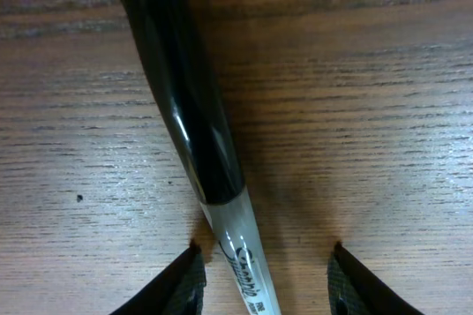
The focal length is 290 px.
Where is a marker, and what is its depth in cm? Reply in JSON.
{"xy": [194, 132], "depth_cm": 5.9}
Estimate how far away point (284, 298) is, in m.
0.112
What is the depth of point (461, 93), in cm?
6.5
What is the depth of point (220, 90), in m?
0.062
